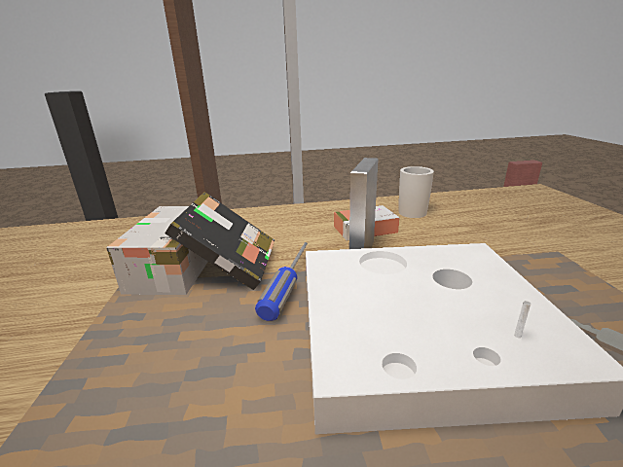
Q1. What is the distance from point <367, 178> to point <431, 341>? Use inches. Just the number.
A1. 6.6

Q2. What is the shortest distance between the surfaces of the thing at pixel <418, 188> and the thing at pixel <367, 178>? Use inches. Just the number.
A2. 3.9

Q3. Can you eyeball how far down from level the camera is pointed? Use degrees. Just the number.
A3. 25

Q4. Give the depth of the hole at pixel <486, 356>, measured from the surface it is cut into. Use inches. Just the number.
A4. 0.4

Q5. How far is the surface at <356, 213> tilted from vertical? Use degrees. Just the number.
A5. 0

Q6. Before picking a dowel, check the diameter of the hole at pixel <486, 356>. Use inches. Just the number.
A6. 0.6

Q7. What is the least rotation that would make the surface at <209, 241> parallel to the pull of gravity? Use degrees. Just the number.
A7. 52

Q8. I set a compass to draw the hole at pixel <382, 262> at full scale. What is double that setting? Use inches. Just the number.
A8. 1.7

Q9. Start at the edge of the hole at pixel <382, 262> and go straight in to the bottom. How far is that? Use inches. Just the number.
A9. 0.3

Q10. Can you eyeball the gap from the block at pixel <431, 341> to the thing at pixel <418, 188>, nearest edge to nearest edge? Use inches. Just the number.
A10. 5.7

